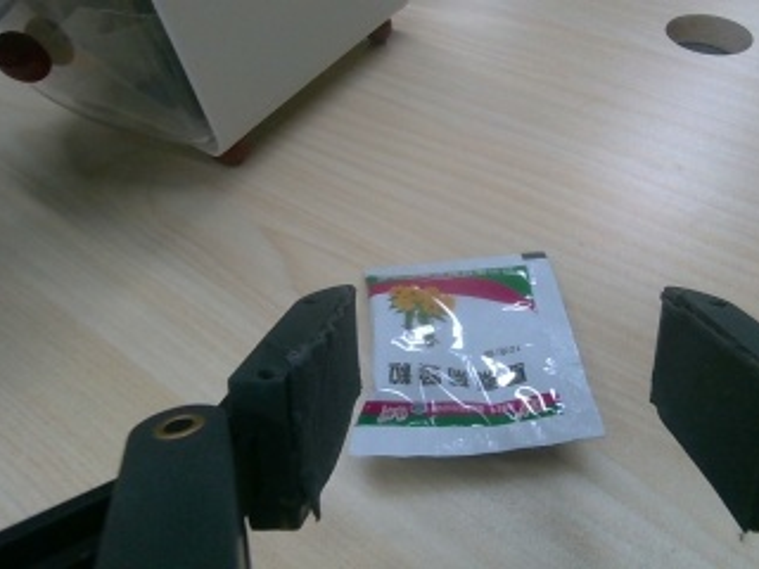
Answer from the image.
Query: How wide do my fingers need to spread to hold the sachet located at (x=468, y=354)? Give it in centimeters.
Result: 6.5 cm
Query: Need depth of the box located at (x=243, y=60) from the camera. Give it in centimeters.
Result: 20.5 cm
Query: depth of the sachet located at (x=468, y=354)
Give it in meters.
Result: 0.163 m
